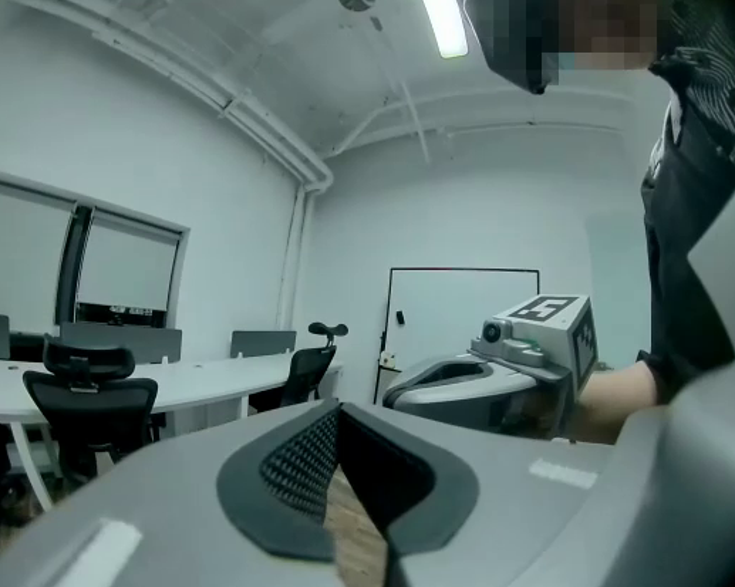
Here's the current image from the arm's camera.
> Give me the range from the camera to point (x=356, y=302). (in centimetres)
about 228.1 cm
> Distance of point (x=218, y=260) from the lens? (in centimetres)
about 156.1 cm
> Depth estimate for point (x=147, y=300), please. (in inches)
about 44.8 in
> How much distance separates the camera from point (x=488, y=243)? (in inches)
about 76.6 in
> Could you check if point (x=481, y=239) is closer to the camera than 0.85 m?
no
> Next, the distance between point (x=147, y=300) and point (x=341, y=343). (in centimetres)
about 185.5 cm
